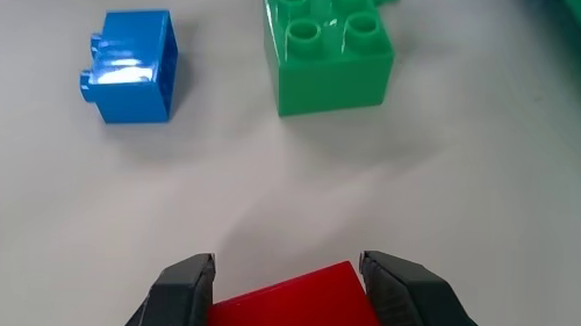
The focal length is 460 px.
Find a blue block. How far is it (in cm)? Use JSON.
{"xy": [129, 82], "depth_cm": 12.3}
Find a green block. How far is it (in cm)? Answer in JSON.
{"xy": [328, 48], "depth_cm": 12.3}
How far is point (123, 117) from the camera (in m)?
0.13
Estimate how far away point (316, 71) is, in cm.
12.4
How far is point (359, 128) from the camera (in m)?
0.13
